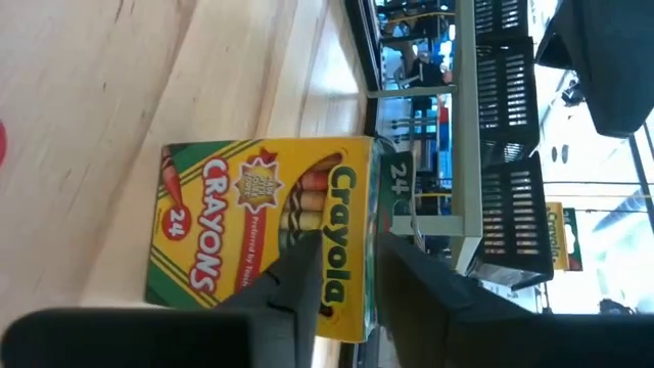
Operator: Gripper aimed at the yellow-and-green crayon box at 265,235, within 2.1 cm?
Robot: No.
Operator: How far must I push the gripper forward so the fingertips line up with the yellow-and-green crayon box at 265,235?
Robot: 1.6 cm.
